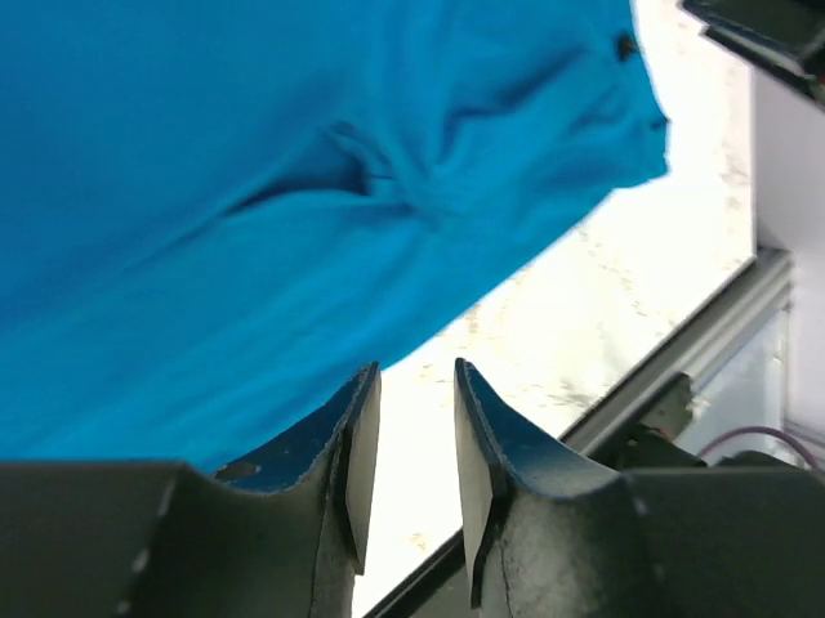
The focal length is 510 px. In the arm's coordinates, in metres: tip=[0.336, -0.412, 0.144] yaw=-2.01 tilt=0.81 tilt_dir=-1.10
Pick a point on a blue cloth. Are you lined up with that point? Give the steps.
Blue cloth: pixel (259, 193)
Going straight down, the gripper lands at: (279, 291)
Offset right in the picture ≈ -0.006 m
Offset up in the picture ≈ 0.048 m
Picture right, in the arm's axes = (cos(yaw), sin(yaw)) = (cos(-2.01), sin(-2.01)) = (-0.425, -0.905)
Picture up, in the arm's axes = (-sin(yaw), cos(yaw)) = (0.905, -0.425)
Move = offset right × picture right + offset up × picture up = -0.006 × (-0.425, -0.905) + 0.048 × (0.905, -0.425) = (0.046, -0.015) m
Target = tip + move = (0.336, -0.412) + (0.046, -0.015) = (0.382, -0.427) m
Distance to move = √(0.046² + (-0.015)²) = 0.048 m
Lined up (within 0.02 m)? 0.048 ≥ 0.02, so no
